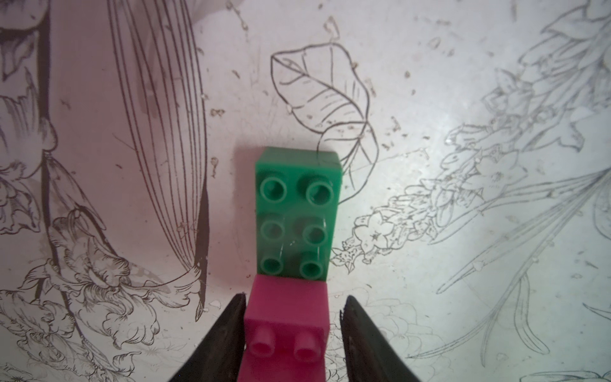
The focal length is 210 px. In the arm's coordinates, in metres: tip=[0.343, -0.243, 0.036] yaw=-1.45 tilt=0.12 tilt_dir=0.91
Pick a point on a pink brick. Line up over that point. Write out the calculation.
Pink brick: pixel (285, 317)
Spot straight below the gripper: (295, 308)
Error right in the image ≈ -0.003 m
Error up in the image ≈ 0.012 m (measured parallel to the ground, though from here the point appears below the landing spot)
Image right, in the arm's axes = (cos(yaw), sin(yaw)) = (cos(-1.45), sin(-1.45)) = (0.121, -0.993)
Image up, in the arm's axes = (-sin(yaw), cos(yaw)) = (0.993, 0.121)
Move = error right × image right + error up × image up = -0.003 × (0.121, -0.993) + 0.012 × (0.993, 0.121) = (0.012, 0.004) m
Goal = tip + move = (0.343, -0.243) + (0.012, 0.004) = (0.355, -0.239) m
Distance to move = √(0.012² + 0.004²) = 0.013 m
Lined up before the move (within 0.02 m)? 0.013 < 0.02, so yes
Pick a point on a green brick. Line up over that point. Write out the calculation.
Green brick: pixel (298, 212)
Spot straight below the gripper: (295, 308)
Error right in the image ≈ 0.000 m
Error up in the image ≈ 0.043 m
Image right, in the arm's axes = (cos(yaw), sin(yaw)) = (cos(-1.45), sin(-1.45)) = (0.121, -0.993)
Image up, in the arm's axes = (-sin(yaw), cos(yaw)) = (0.993, 0.121)
Move = error right × image right + error up × image up = 0.000 × (0.121, -0.993) + 0.043 × (0.993, 0.121) = (0.043, 0.005) m
Goal = tip + move = (0.343, -0.243) + (0.043, 0.005) = (0.386, -0.238) m
Distance to move = √(0.043² + 0.005²) = 0.043 m
Lined up before the move (within 0.02 m)? 0.043 ≥ 0.02, so no
